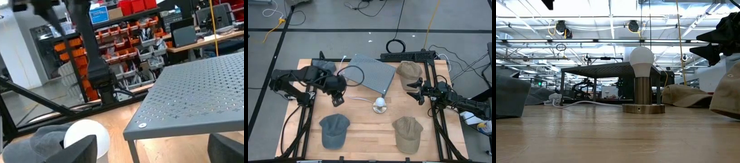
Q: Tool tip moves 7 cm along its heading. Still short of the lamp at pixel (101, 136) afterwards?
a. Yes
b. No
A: a
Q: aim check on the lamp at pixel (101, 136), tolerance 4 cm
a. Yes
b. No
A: b
